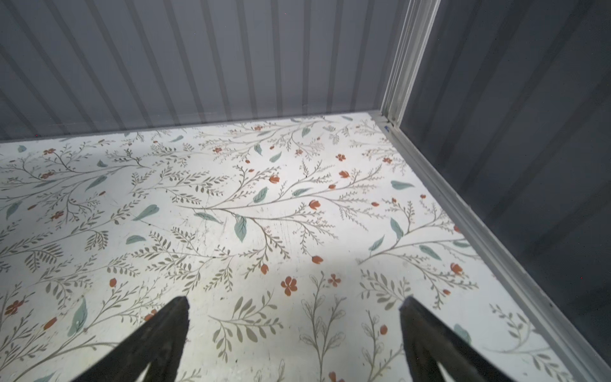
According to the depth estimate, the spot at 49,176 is 0.32 metres from the camera.
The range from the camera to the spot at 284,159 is 0.35 metres.
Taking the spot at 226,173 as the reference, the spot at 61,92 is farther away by 0.07 metres.
